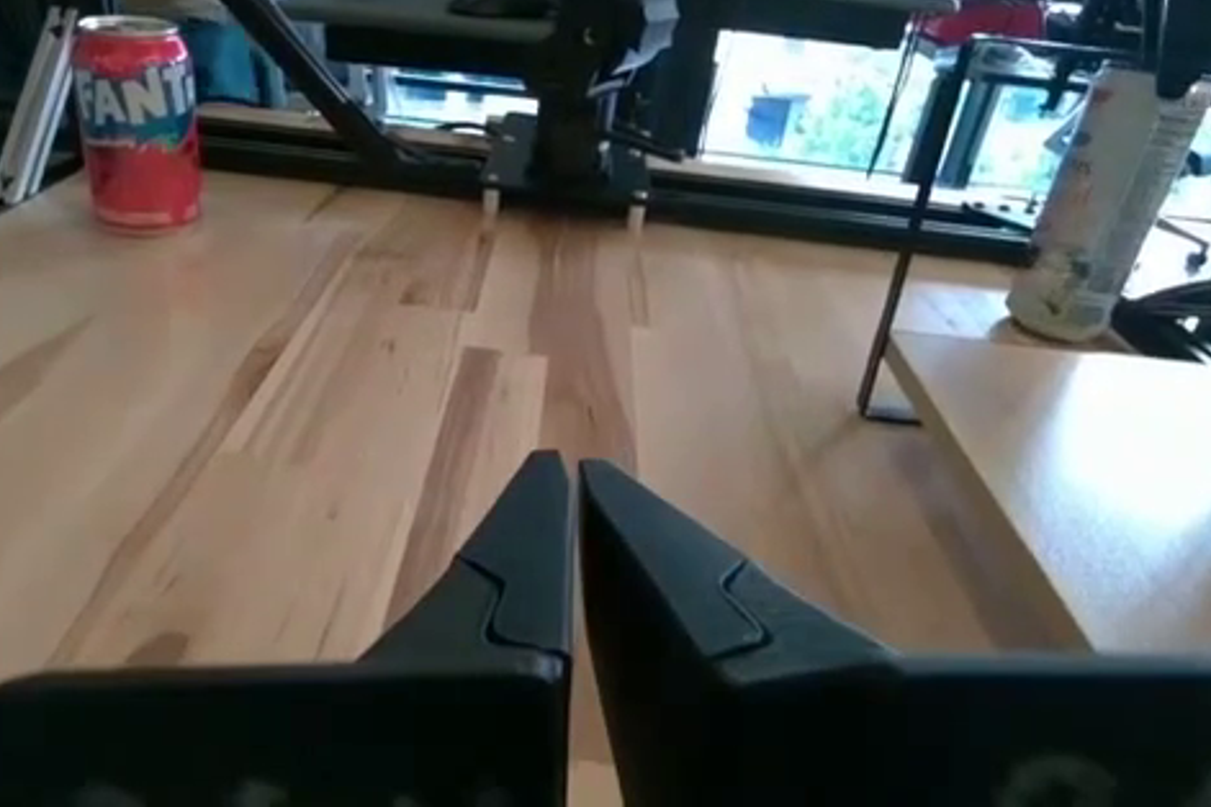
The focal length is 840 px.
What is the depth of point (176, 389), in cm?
38.1
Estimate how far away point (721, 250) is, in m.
0.593
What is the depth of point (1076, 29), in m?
1.981
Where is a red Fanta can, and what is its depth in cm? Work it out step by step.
Pixel: (132, 65)
Opposite edges: (129, 17), (143, 232)
Span in the image = √((143 − 129)² + (232 − 17)²) = 215 px
Actual span ≈ 12.5 cm
Distance = focal length × actual span ÷ span in the image = 840 × 12.5 ÷ 215 = 48.8 cm
